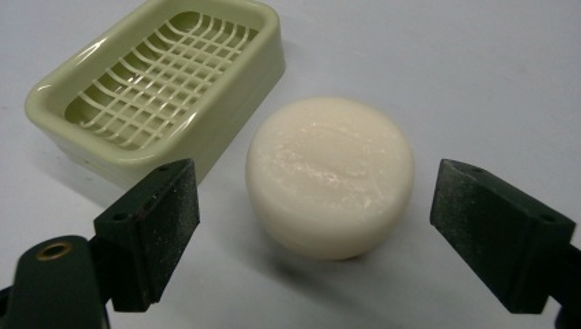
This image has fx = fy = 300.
Q1. What depth does the camera see pixel <45, 98> at, in cm? No need to be exact. Say it as you would aloud.
A1. fourteen centimetres

Q2. What is the true 3D distance from the soap dish seen at <161, 85> to pixel <45, 98>, in cm? No need to be exact. Say it as you would aloud.
A2. five centimetres

Q3. i need the depth for the round soap seen at <330, 176>
(in cm) No need to be exact. Say it as you would aloud.
A3. eleven centimetres

Q4. Which sits in front relative to the camera, pixel <414, 226> or pixel <382, 88>?
A4. pixel <414, 226>

Q5. The soap dish seen at <161, 85> is how far from the camera, in cm? No need to be exact. Say it as you would aloud.
A5. sixteen centimetres

Q6. What's the camera's distance to pixel <422, 314>, in cm? No need to be exact. Say it as you would aloud.
A6. eleven centimetres

